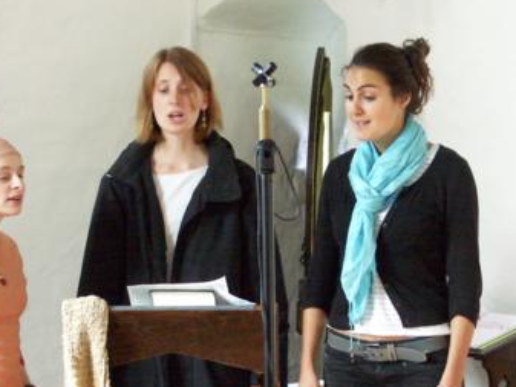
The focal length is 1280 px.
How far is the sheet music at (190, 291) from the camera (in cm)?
270.1
